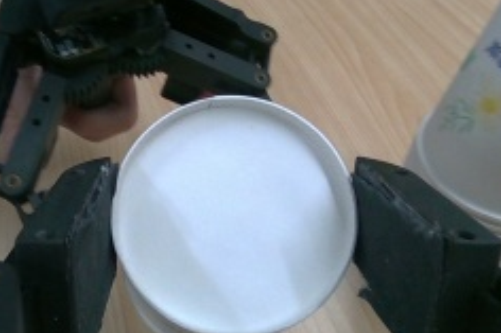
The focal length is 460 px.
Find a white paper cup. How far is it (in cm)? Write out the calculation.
Position in the image: (234, 202)
Opposite edges: (119, 258), (350, 187)
Size in pixels = sqrt((350 - 119)**2 + (258 - 187)**2) = 242 px
Actual size ~ 5.0 cm
Distance = focal length * actual size / size in pixels = 460 * 5.0 / 242 = 9.5 cm
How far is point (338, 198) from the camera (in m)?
0.098
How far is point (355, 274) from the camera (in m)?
0.272
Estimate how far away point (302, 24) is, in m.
0.431
